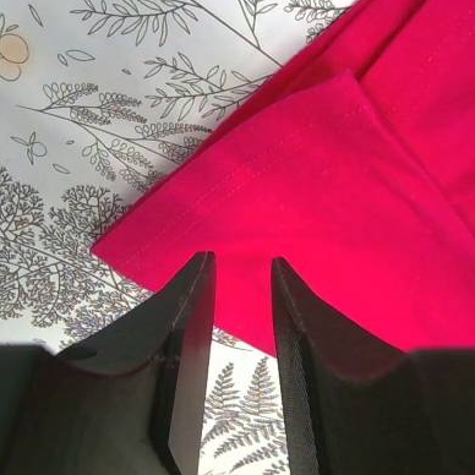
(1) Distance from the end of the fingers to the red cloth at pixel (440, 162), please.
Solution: 9.6 centimetres.
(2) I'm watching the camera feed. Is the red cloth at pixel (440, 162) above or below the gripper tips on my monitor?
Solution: Above.
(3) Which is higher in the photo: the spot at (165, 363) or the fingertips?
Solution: The fingertips.
